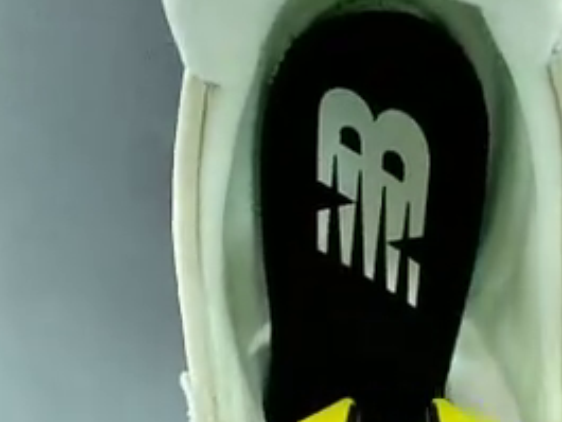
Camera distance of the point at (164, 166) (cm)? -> 17.5 centimeters
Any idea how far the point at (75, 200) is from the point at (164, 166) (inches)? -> 2.1 inches
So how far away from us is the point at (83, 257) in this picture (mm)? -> 199 millimeters
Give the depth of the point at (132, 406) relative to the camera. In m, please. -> 0.220 meters
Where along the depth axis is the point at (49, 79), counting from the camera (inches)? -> 7.1 inches
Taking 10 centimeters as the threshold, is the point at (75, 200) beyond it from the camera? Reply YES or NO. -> YES
